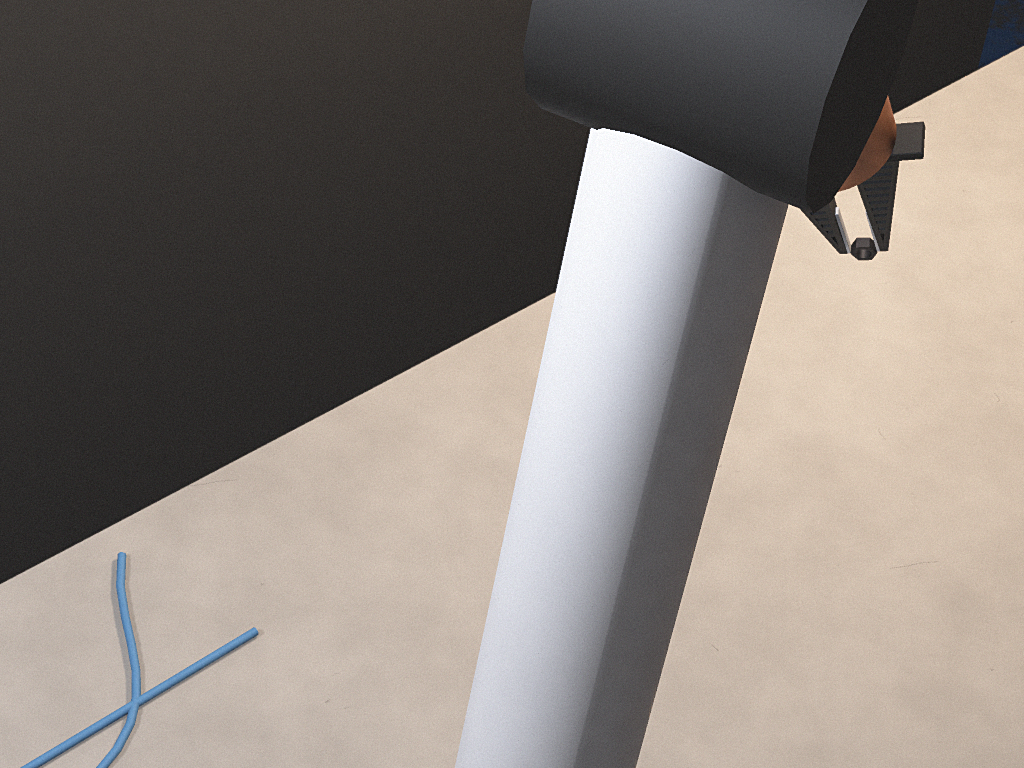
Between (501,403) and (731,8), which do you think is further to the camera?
(501,403)

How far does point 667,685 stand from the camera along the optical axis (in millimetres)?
1411

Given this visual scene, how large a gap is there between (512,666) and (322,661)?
405 millimetres

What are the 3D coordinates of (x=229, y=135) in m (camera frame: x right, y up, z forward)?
(-0.206, 0.181, 1.721)

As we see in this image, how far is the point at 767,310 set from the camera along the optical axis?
164.5cm

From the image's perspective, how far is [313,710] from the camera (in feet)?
4.531

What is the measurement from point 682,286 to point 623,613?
6.42 inches

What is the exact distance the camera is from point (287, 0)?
1.675m

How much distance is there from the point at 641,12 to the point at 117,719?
0.678 m

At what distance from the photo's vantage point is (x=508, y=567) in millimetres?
1007

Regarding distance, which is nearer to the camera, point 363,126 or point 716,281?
point 716,281

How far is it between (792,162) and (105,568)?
0.727m

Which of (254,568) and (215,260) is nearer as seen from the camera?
(254,568)

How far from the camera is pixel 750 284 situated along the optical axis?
35.91 inches

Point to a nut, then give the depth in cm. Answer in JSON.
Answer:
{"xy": [863, 248], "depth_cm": 131.1}

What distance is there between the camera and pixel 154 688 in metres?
1.378

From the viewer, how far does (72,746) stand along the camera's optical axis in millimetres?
1349

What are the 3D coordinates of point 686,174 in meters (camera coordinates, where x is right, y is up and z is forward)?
(0.064, 0.077, 0.871)
